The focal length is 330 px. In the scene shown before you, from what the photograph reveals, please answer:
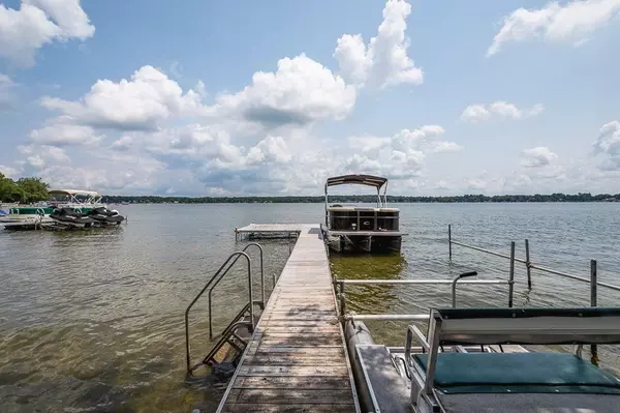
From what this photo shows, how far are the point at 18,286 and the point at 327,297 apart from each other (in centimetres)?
1276

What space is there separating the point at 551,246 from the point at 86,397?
27.8 m

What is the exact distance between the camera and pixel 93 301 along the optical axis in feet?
34.8

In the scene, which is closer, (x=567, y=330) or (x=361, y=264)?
(x=567, y=330)

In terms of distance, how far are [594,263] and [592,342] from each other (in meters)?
4.84

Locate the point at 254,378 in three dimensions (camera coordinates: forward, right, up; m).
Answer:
(4.01, -0.67, -2.07)

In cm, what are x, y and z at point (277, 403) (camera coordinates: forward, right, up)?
(352, -34, -208)

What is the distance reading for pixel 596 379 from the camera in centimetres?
268

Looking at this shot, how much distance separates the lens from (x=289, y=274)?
9.56 m

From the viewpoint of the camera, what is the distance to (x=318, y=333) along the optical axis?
212 inches

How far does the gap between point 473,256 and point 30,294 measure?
21.0 m

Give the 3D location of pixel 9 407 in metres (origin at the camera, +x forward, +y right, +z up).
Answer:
(5.27, -4.76, -3.18)

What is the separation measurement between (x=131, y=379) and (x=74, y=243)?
2332 cm

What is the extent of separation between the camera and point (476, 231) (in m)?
36.4

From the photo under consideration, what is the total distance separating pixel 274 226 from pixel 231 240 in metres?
3.70

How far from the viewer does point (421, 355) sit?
119 inches

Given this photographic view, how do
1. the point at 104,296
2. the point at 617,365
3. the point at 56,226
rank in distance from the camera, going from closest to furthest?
the point at 617,365 → the point at 104,296 → the point at 56,226

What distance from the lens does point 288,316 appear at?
6.19 m

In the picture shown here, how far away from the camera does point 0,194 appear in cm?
6844

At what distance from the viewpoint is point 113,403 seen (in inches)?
209

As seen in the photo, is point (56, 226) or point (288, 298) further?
point (56, 226)

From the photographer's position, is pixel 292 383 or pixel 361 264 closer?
pixel 292 383

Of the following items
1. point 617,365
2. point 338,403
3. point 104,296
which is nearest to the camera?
point 338,403
